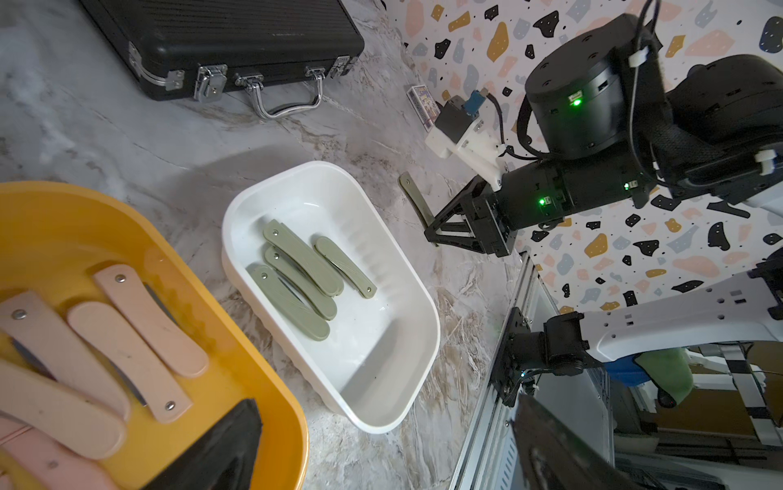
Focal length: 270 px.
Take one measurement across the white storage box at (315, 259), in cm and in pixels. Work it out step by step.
Real size: about 24.4 cm
Edge pixels: (257, 183), (417, 394)
Size in the image = sqrt((417 - 257)^2 + (394 - 183)^2) = 265 px
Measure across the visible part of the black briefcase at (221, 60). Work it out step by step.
Real size: about 27.3 cm
Edge pixels: (121, 60), (355, 60)
Size in the image = 355 - 121 = 234 px
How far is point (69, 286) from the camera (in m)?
0.189
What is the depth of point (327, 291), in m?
0.298
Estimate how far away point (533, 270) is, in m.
0.759
